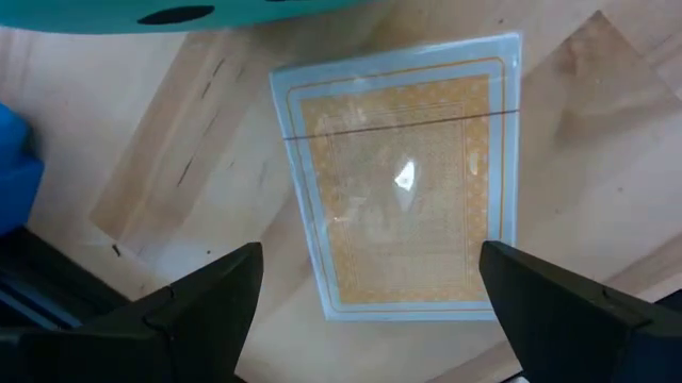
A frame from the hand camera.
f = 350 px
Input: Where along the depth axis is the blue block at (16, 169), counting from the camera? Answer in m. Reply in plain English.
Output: The camera's distance to the blue block at (16, 169) comes out to 0.140 m.
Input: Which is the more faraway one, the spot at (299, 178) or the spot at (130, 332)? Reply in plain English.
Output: As for the spot at (299, 178) and the spot at (130, 332), the farther away is the spot at (299, 178).
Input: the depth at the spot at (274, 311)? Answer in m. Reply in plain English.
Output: Measured from the camera, the spot at (274, 311) is 0.159 m away.
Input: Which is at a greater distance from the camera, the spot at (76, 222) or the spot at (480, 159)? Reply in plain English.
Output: Of the spot at (76, 222) and the spot at (480, 159), the more remote from the camera is the spot at (76, 222).
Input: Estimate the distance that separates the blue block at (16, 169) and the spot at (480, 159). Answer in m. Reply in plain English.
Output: Between the blue block at (16, 169) and the spot at (480, 159), the distance is 0.177 m.
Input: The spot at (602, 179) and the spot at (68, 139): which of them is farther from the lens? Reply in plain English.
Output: Comparing how far the spot at (602, 179) and the spot at (68, 139) are from the camera, the farther is the spot at (68, 139).
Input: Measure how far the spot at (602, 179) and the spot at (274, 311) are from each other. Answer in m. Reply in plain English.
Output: The direct distance between the spot at (602, 179) and the spot at (274, 311) works out to 0.138 m.
